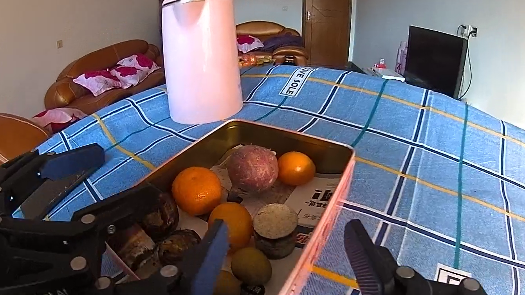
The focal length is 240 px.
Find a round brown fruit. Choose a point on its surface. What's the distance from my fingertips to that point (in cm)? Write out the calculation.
Where the fingertips would meet: at (287, 227), depth: about 12.9 cm
Round brown fruit: at (253, 166), depth: about 20.5 cm
Ahead = object depth - fingertip depth = 20.5 - 12.9 = 7.6 cm
Right of the fingertips: about -2.9 cm
Down from the fingertips: about -3.2 cm
Distance = sqrt(ahead^2 + right^2 + down^2) = sqrt(7.6^2 + (-2.9)^2 + (-3.2)^2) = 8.7 cm
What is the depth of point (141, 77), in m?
2.11
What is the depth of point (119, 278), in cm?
14.4
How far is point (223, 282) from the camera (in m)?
0.14
